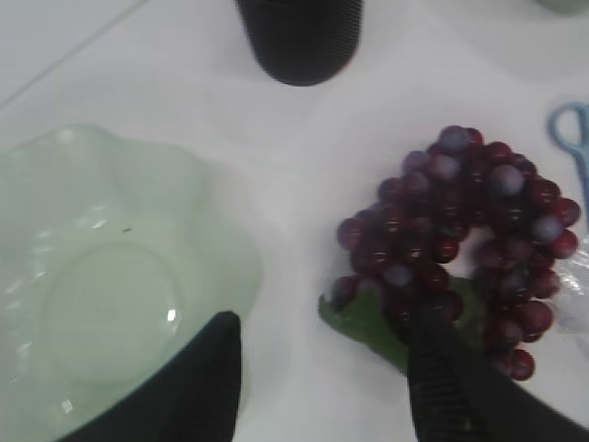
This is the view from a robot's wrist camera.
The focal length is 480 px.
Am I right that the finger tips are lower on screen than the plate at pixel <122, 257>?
Yes.
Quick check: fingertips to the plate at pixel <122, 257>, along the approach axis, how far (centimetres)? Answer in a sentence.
The forward distance from the fingertips along the gripper's pointing direction to the plate at pixel <122, 257> is 19.6 centimeters.
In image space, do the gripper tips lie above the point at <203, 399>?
Yes.
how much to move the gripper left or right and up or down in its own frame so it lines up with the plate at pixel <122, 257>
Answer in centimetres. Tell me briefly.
You'd move 13.5 centimeters to the left and 7.1 centimeters down.
